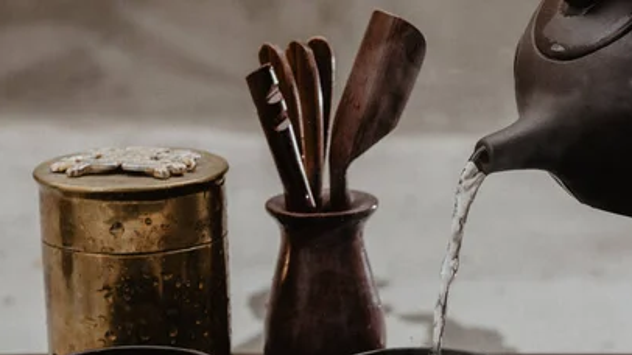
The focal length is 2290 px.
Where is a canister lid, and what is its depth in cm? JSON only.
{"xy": [131, 170], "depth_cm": 108.0}
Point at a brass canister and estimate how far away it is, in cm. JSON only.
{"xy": [136, 249], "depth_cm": 106.4}
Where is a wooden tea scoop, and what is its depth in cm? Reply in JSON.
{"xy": [374, 94], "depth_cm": 105.0}
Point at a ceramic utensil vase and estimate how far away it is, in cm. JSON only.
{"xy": [321, 295], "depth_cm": 106.2}
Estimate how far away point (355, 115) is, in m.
1.05
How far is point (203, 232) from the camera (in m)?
1.08
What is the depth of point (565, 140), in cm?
91.0
